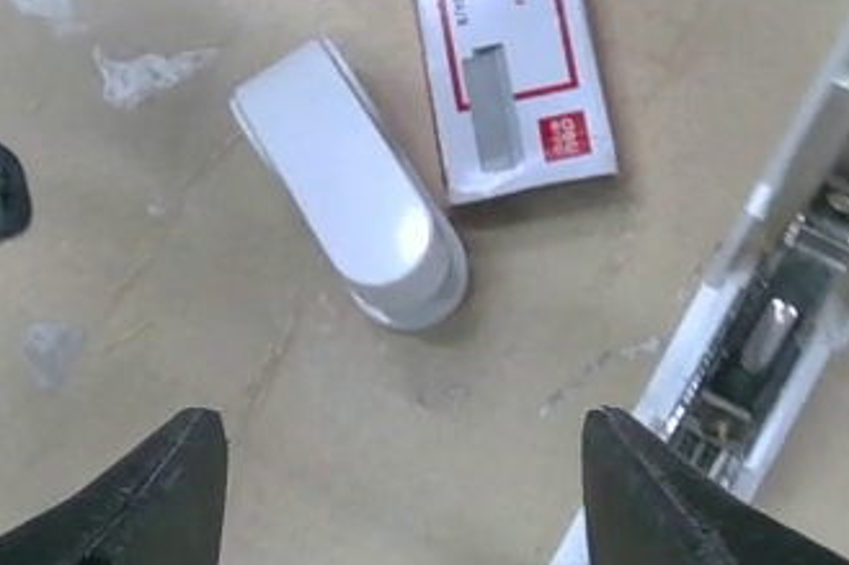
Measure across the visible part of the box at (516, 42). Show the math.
True span ≈ 3.6 cm
Endpoints: (428, 60), (590, 28)
Span in pixels = √((590 − 428)² + (60 − 28)²) = 165 px
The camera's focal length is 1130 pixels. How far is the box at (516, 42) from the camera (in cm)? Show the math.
Depth = focal length × true span / span in pixels = 1130 × 3.6 / 165 = 24.7 cm
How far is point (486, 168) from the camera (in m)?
0.241
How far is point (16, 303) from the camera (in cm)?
27.0
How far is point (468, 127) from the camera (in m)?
0.243
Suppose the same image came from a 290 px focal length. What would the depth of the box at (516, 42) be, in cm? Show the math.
Depth = focal length × true span / span in pixels = 290 × 3.6 / 165 = 6.3 cm
